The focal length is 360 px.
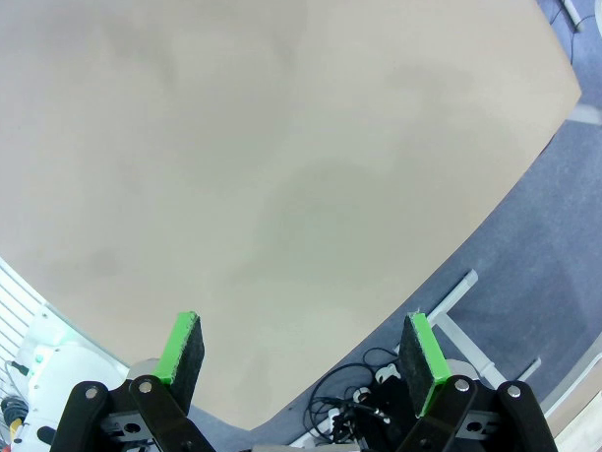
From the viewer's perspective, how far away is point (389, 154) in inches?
12.27

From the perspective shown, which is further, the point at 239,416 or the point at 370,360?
the point at 370,360

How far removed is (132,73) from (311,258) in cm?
22.7

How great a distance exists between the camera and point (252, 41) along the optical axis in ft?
0.86

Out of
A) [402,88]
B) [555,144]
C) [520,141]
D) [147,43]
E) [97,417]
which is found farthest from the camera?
[555,144]

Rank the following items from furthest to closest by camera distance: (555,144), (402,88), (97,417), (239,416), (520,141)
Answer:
(555,144)
(239,416)
(520,141)
(402,88)
(97,417)

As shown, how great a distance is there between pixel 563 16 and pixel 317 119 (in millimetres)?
1727

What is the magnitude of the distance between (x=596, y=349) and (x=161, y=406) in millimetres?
2988

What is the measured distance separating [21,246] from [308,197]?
0.933 ft

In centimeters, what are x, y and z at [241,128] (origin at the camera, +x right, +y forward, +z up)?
(-4.9, 28.3, 8.0)

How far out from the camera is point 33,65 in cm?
22.7

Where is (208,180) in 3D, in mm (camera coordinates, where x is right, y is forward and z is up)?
(-78, 291, 38)

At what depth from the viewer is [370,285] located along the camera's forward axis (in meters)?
0.35

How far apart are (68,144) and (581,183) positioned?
2.00 m

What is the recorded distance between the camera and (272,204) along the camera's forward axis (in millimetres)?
307

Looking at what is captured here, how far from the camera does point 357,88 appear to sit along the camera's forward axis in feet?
0.95

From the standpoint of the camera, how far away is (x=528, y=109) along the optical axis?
12.71 inches

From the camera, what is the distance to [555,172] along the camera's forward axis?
1.36m

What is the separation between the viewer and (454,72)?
0.30 metres

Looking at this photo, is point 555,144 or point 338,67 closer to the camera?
point 338,67

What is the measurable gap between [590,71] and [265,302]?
1.92 meters

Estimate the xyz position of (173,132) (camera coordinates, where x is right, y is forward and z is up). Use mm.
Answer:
(-104, 274, 77)

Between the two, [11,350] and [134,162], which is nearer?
[134,162]
